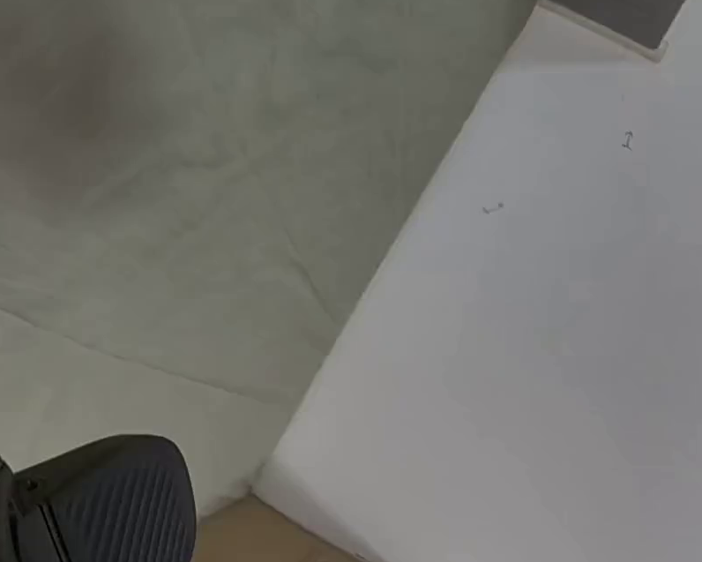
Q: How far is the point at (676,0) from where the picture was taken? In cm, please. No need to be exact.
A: around 76 cm
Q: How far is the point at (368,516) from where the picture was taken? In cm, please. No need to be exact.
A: around 102 cm
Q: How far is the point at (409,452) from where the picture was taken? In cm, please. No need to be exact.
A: around 101 cm
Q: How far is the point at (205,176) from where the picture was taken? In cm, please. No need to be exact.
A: around 44 cm
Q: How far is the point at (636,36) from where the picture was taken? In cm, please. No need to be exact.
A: around 93 cm
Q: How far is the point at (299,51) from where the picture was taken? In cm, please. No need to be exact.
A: around 44 cm
